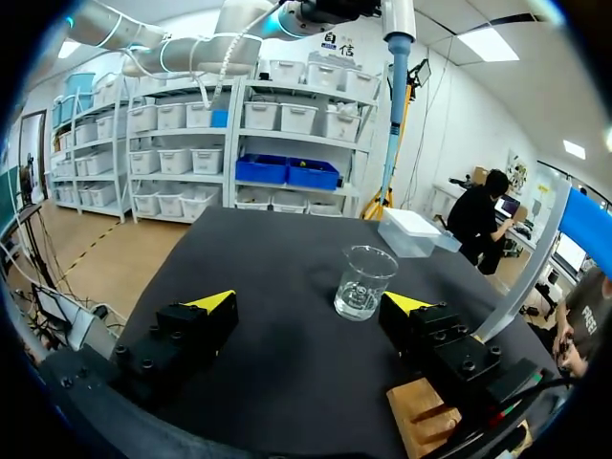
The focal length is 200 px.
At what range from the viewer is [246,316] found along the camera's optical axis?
0.221 meters

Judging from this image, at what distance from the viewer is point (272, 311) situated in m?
0.236

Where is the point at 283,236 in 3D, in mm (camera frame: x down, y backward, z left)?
(26, -413, 54)

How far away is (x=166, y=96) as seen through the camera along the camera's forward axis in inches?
56.48

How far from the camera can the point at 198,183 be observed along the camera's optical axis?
6.155ft

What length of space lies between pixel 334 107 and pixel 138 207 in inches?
82.82

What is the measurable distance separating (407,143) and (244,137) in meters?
1.848

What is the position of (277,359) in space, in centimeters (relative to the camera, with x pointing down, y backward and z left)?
(14.1, -17.5, 3.4)

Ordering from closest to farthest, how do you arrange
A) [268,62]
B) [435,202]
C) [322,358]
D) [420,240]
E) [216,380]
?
[216,380]
[322,358]
[420,240]
[268,62]
[435,202]

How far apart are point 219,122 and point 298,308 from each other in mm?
1675

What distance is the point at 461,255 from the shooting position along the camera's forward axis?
438 millimetres

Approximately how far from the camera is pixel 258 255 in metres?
0.340

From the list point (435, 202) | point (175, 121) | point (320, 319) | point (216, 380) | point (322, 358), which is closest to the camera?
point (216, 380)

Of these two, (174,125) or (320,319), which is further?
(174,125)

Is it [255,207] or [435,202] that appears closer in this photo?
[255,207]

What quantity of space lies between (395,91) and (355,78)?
64.91 inches

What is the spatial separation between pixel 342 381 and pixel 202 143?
2320 millimetres

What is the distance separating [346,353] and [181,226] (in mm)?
2045

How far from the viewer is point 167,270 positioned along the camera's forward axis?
25.6cm

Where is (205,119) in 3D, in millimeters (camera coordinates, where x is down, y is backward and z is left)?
(-887, -1372, 885)

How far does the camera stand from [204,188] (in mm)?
1819

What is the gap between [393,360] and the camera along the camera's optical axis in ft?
0.595
